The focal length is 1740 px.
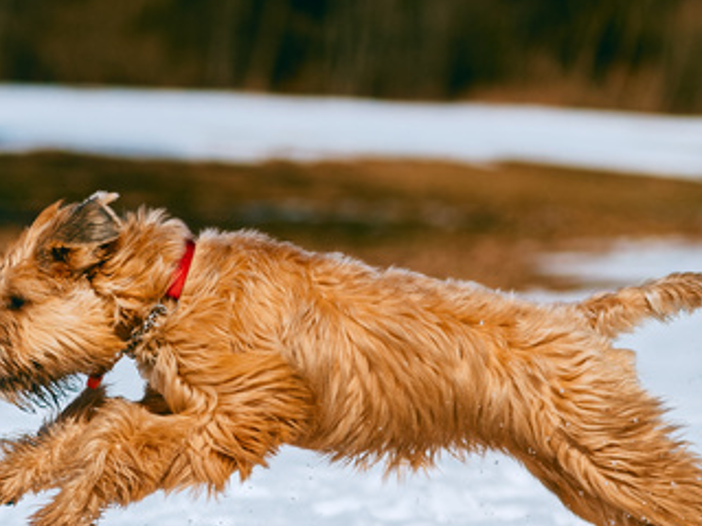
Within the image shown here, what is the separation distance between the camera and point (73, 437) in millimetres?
5320

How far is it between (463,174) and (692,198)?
10.8ft

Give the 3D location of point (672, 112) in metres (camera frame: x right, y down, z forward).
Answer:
(8.12, -3.80, 43.68)

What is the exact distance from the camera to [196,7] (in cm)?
4706

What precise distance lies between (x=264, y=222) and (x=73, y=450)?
13.6 metres

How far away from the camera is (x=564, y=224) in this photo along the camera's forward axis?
2056 centimetres

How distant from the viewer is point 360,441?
17.9ft

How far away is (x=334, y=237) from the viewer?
17904 millimetres

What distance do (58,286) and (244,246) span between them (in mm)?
599

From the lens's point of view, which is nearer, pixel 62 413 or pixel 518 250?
pixel 62 413

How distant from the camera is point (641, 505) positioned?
17.5 feet

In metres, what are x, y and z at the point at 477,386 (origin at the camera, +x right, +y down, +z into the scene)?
(0.39, 0.38, 5.29)

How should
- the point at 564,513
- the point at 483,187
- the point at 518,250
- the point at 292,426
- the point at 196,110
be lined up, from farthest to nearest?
the point at 196,110 → the point at 483,187 → the point at 518,250 → the point at 564,513 → the point at 292,426

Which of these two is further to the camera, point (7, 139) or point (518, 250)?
point (7, 139)

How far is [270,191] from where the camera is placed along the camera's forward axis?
70.9ft

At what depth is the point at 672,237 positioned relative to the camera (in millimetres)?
19664

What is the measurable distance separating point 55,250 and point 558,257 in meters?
12.1

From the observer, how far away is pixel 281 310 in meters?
5.39

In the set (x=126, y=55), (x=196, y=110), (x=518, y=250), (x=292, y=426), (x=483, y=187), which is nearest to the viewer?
(x=292, y=426)

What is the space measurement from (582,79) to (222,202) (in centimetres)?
2518

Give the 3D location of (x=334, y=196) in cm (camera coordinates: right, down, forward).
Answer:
(-20, -83, 2170)

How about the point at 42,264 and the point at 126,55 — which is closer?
the point at 42,264

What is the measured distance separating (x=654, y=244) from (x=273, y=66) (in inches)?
1199
